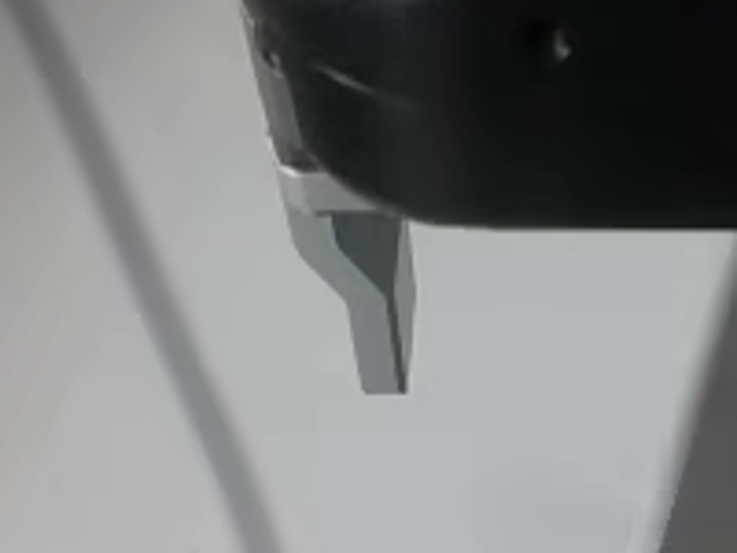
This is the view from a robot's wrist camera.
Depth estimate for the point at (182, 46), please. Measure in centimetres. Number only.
54.1
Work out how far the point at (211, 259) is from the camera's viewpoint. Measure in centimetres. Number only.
45.4
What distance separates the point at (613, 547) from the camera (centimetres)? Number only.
34.9
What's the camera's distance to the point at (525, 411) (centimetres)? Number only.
38.7
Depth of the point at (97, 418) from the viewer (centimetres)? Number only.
41.7
